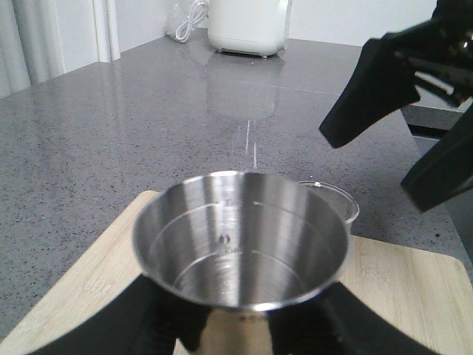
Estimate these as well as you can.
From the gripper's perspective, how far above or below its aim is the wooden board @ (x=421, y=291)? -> A correction of 10.5 cm down.
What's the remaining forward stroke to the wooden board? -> Still 11.3 cm.
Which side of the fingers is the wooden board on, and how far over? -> Looks like 13.3 cm right.
